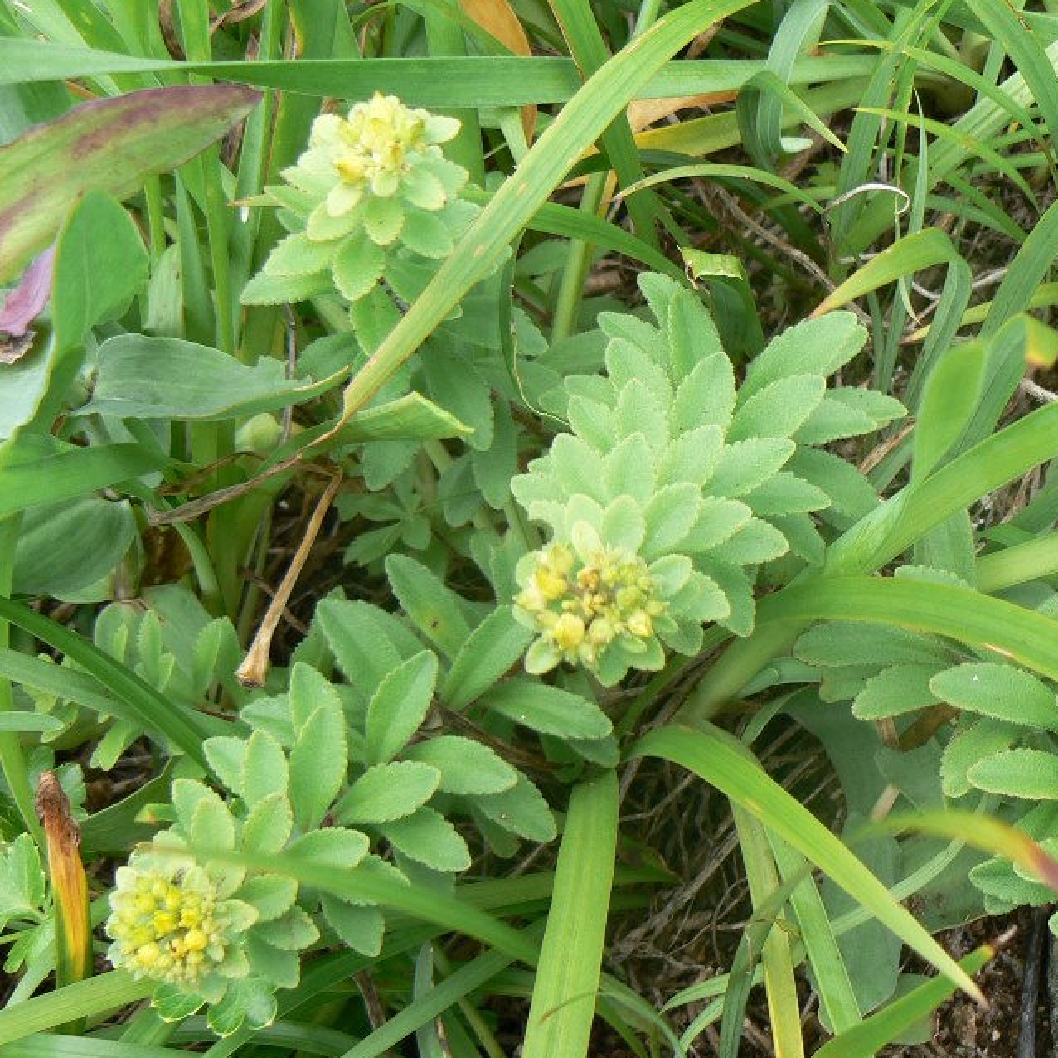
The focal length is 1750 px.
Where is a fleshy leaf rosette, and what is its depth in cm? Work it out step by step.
Location: (689, 480)
Edges: (529, 667), (836, 314)
Apparent size = √((836 − 529)² + (667 − 314)²) = 468 px
Physical size ≈ 7.7 cm
Depth = focal length × physical size ÷ apparent size = 1750 × 7.7 ÷ 468 = 28.8 cm
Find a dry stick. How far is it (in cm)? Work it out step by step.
Location: (282, 594)
Edges: (246, 687), (334, 478)
Apparent size = √((334 − 246)² + (687 − 478)²) = 227 px
Physical size ≈ 4.1 cm
Depth = focal length × physical size ÷ apparent size = 1750 × 4.1 ÷ 227 = 31.6 cm
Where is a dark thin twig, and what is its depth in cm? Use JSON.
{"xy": [1032, 1007], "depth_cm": 34.3}
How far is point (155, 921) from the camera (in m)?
0.268
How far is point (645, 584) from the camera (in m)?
0.267
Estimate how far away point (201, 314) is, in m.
0.342
